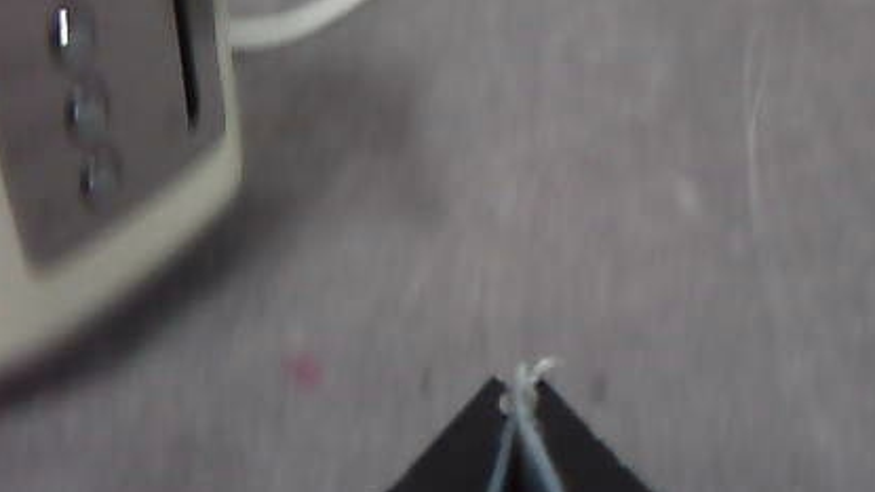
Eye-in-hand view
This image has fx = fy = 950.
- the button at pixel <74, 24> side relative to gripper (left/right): left
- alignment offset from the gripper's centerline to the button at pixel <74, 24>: 4.3 in left / 1.3 in up
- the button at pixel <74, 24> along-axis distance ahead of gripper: 4.5 in
